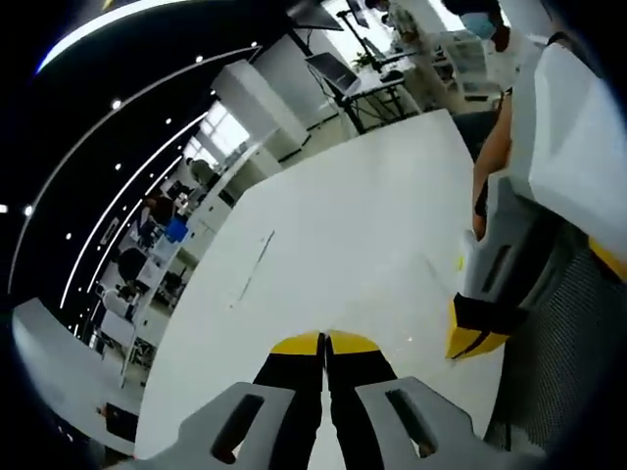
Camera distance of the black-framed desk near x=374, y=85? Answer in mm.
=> 626 mm.
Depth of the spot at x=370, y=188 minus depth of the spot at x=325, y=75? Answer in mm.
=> -167 mm.
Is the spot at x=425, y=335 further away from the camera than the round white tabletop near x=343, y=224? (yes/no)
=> No.
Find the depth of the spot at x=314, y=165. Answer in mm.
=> 810 mm.
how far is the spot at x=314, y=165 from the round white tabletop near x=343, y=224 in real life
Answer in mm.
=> 437 mm.
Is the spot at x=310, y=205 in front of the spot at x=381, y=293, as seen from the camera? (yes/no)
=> No.
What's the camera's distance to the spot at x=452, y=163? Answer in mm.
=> 368 mm.
